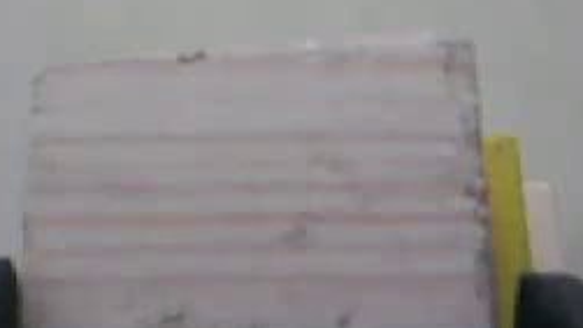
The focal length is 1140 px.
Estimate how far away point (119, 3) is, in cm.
34.8
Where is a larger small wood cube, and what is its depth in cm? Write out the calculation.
Position in the image: (261, 291)
Edge pixels: (23, 286), (492, 279)
Size in pixels = sqrt((492 - 23)^2 + (286 - 279)^2) = 469 px
Physical size: about 4.7 cm
Depth = focal length * physical size / size in pixels = 1140 * 4.7 / 469 = 11.4 cm
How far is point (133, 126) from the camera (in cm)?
12.2
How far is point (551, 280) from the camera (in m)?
0.114
